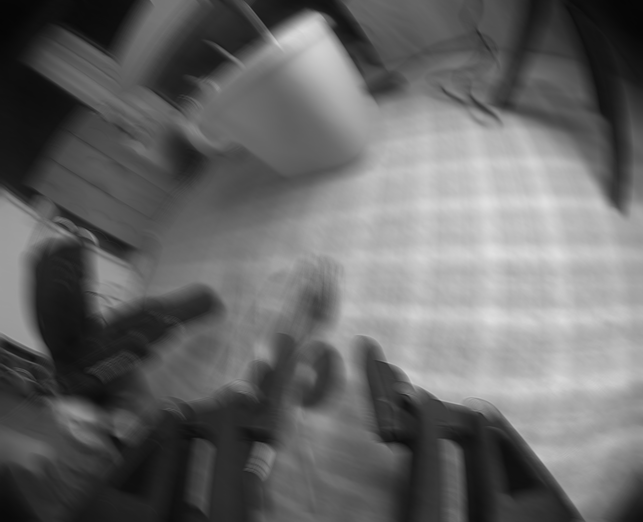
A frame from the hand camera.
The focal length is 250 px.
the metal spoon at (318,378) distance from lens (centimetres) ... 15.3
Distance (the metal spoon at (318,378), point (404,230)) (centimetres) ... 11.7
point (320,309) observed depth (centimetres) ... 17.6
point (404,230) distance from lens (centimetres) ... 16.6
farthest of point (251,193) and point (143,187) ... point (143,187)
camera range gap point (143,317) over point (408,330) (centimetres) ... 3.2
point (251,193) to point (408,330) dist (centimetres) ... 26.9
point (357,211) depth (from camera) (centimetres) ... 19.6
